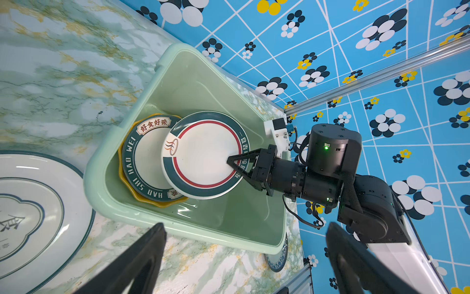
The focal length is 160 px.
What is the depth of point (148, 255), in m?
0.081
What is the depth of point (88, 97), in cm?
31.4
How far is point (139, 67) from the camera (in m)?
0.400
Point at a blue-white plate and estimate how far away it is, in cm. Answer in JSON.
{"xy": [206, 137], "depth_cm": 34.5}
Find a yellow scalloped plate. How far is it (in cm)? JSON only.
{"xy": [160, 204], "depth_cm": 34.7}
